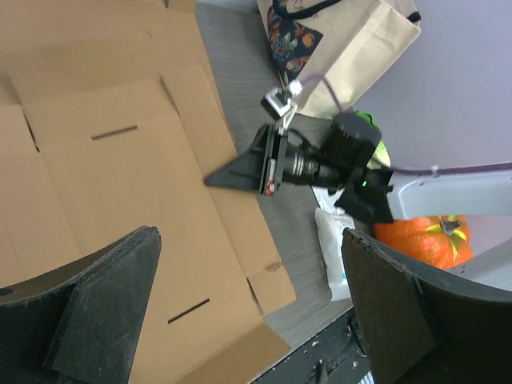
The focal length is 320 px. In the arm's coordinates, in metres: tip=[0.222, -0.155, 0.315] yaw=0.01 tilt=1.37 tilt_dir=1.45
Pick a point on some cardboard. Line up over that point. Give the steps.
Cardboard: at (114, 132)
Where the gripper would land: (117, 303)
Error right in the image ~ -0.048 m
Error up in the image ~ 0.223 m
Image right, in the arm's axes = (cos(yaw), sin(yaw)) = (cos(0.01), sin(0.01)) = (1.000, 0.010)
Image up, in the arm's axes = (-sin(yaw), cos(yaw)) = (-0.010, 1.000)
Move = error right * image right + error up * image up = -0.048 * (1.000, 0.010) + 0.223 * (-0.010, 1.000) = (-0.050, 0.223) m
Target = tip + move = (0.222, -0.155) + (-0.050, 0.223) = (0.172, 0.068) m
Length of the move = sqrt((-0.050)**2 + 0.223**2) = 0.229 m
Lined up before moving (within 0.02 m)? 0.229 >= 0.02, so no
